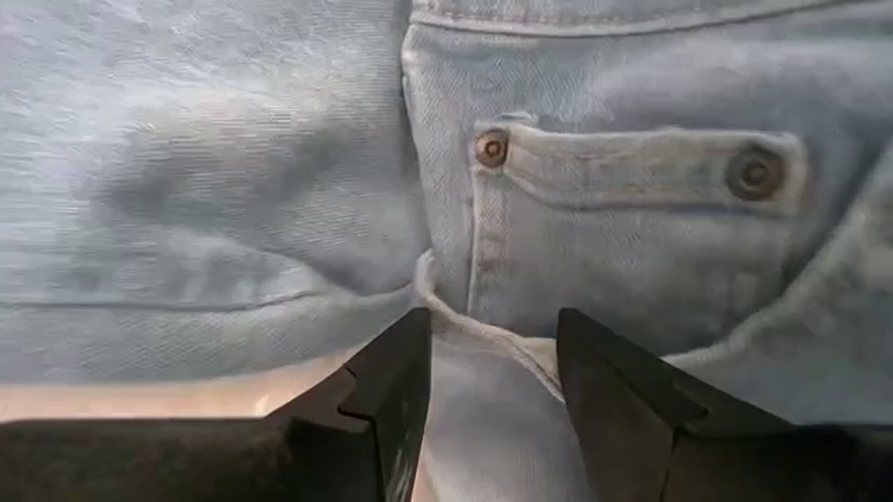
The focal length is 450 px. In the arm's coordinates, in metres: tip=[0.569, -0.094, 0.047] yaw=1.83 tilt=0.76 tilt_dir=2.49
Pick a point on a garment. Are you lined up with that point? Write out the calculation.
Garment: at (246, 159)
Spot straight below the gripper: (493, 329)
Gap right in the image ≈ -0.050 m
Gap up in the image ≈ 0.040 m
Image right, in the arm's axes = (cos(yaw), sin(yaw)) = (cos(1.83), sin(1.83)) = (-0.256, 0.967)
Image up, in the arm's axes = (-sin(yaw), cos(yaw)) = (-0.967, -0.256)
Move = gap right * image right + gap up * image up = -0.050 * (-0.256, 0.967) + 0.040 * (-0.967, -0.256) = (-0.026, -0.059) m
New position = tip + move = (0.569, -0.094) + (-0.026, -0.059) = (0.543, -0.153) m
Distance to move = sqrt((-0.026)^2 + (-0.059)^2) = 0.064 m
Lined up (within 0.02 m)? 0.064 >= 0.02, so no
